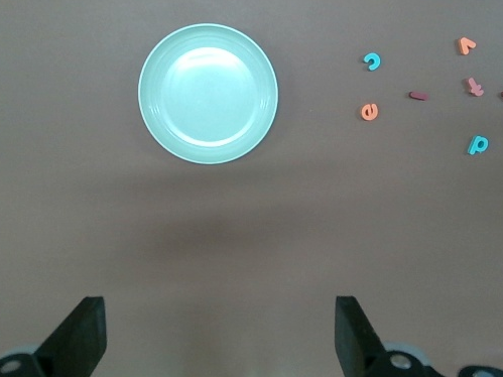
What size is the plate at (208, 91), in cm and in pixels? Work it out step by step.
Physical size ≈ 19.8 cm
Edges: (208, 23), (208, 163)
Size in the image = 163 - 23 = 140 px
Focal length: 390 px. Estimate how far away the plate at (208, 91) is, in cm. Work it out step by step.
Distance from the camera = focal length · physical size / size in the image = 390 · 19.8 / 140 = 55.2 cm
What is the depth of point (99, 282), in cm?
62.2
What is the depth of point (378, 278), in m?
0.656
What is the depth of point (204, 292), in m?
0.638
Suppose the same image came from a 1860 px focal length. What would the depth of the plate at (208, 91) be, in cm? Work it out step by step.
Distance from the camera = focal length · physical size / size in the image = 1860 · 19.8 / 140 = 263.1 cm
